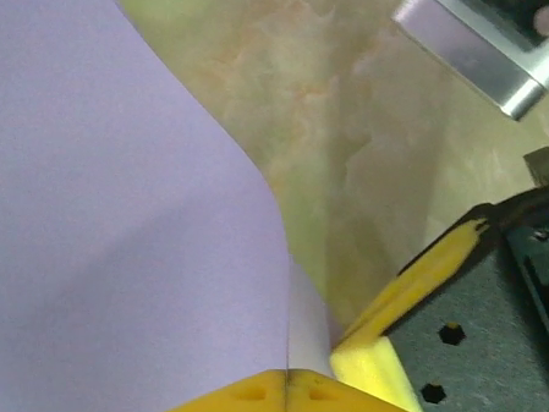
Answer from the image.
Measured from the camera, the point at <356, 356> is 13.5 cm away.
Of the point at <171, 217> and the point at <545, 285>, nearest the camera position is the point at <545, 285>.
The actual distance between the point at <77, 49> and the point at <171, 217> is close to 5.6 cm.
